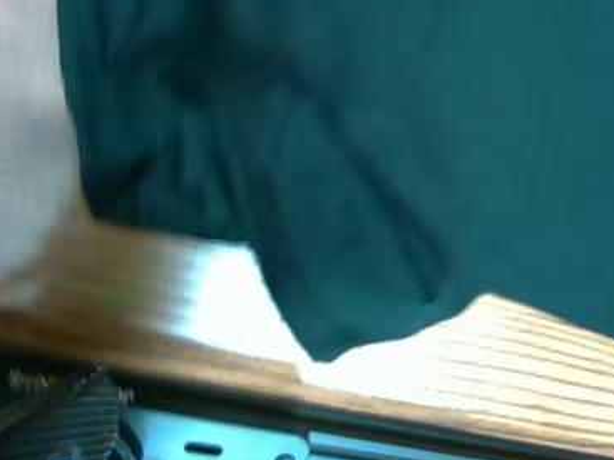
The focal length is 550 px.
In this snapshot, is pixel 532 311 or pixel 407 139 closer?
pixel 407 139

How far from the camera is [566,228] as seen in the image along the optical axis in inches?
9.25

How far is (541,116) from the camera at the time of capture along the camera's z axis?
212mm

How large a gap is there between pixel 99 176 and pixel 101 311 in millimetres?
59

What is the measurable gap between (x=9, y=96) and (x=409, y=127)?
0.142m

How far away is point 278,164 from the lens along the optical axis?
0.693ft

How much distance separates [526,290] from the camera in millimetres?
247

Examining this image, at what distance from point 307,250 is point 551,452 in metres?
0.193

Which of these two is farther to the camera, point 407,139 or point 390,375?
point 390,375

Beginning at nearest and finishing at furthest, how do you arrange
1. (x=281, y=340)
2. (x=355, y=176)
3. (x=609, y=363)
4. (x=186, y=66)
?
1. (x=186, y=66)
2. (x=355, y=176)
3. (x=281, y=340)
4. (x=609, y=363)

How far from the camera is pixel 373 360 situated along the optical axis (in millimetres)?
258

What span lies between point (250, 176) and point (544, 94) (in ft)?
0.401

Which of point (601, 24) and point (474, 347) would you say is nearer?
point (601, 24)

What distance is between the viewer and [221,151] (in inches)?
8.18

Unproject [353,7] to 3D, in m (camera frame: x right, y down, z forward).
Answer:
(0.017, -0.079, 0.189)

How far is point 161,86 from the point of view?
19.7cm

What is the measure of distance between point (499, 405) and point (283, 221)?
0.510 feet

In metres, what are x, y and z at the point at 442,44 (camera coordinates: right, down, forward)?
(0.051, -0.070, 0.197)

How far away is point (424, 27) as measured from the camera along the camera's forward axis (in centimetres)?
19.4

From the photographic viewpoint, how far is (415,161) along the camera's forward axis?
0.708 ft

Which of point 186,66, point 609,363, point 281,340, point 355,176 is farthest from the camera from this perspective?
point 609,363

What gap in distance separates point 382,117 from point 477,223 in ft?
0.212

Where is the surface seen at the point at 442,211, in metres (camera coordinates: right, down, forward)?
(0.058, -0.008, 0.226)
